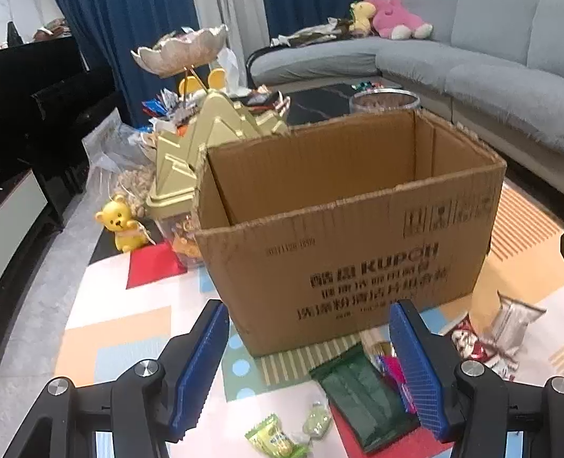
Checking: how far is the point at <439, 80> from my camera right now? Estimated at 1192 mm.
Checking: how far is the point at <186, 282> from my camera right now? Estimated at 399 mm.
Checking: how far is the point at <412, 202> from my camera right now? Estimated at 203 mm.
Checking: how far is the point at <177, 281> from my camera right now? Estimated at 403 mm.
